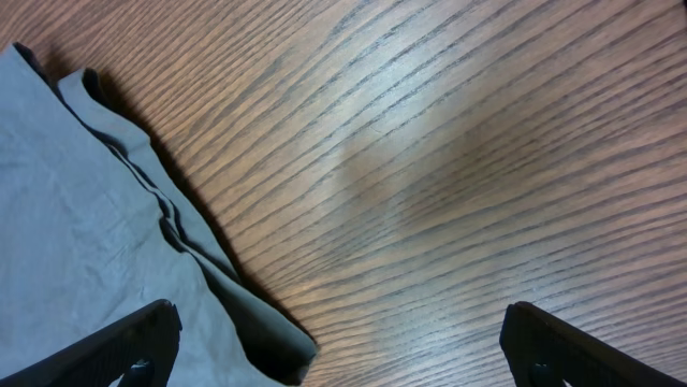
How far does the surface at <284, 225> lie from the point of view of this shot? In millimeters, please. 215 mm.
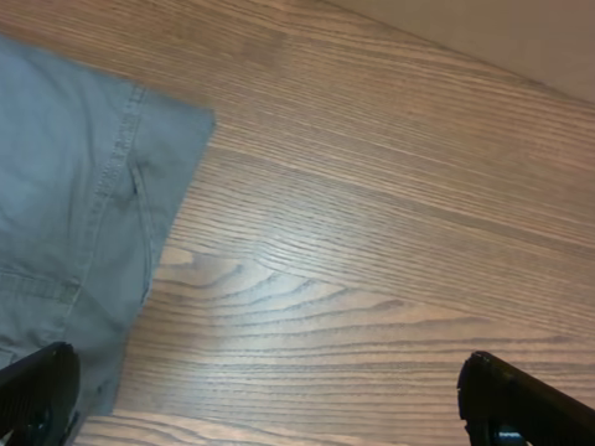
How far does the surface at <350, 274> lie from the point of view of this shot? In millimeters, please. 351 mm.
